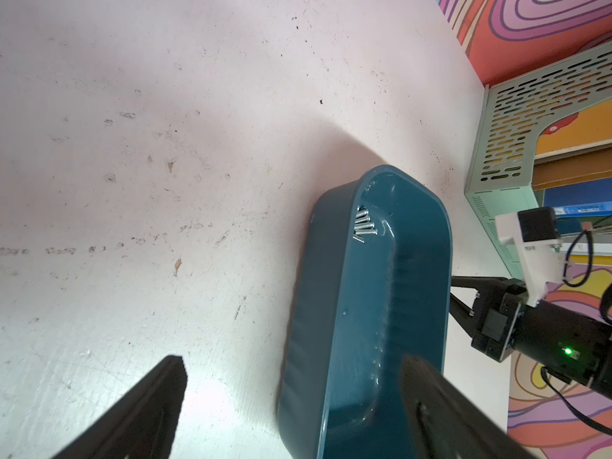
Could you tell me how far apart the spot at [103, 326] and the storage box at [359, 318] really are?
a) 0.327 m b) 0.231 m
b

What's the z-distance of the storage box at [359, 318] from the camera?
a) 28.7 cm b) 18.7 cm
a

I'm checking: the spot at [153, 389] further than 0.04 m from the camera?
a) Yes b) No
a

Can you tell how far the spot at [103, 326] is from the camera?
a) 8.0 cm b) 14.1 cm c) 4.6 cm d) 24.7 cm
b

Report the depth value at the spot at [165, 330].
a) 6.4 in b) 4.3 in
a

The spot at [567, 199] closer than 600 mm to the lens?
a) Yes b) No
a

